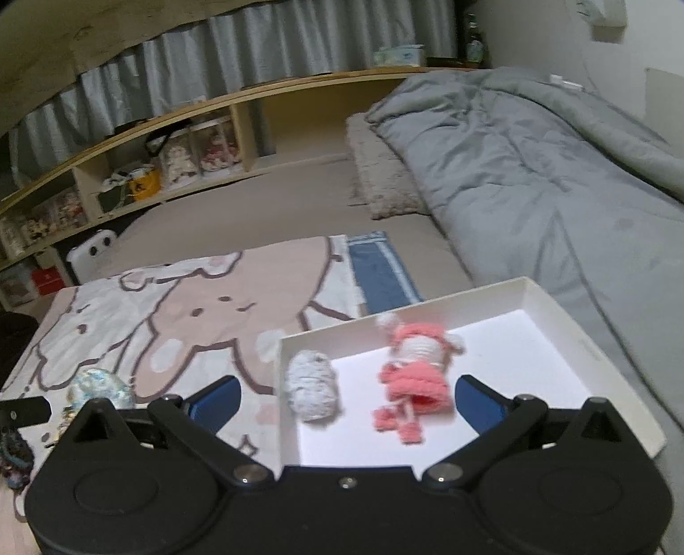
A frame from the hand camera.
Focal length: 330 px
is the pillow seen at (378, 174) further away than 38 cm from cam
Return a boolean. true
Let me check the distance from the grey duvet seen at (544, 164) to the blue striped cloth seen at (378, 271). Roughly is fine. roughly 35 cm
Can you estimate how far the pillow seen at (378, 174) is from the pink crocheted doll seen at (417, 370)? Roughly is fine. roughly 57 cm
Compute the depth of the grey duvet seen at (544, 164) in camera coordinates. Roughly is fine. roughly 48 cm
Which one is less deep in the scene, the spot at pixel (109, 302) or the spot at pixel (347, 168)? the spot at pixel (109, 302)
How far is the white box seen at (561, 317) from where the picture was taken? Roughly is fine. roughly 31 cm
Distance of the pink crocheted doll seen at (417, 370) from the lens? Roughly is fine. roughly 29 cm
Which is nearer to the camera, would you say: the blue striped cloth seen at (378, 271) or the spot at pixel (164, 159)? the blue striped cloth seen at (378, 271)
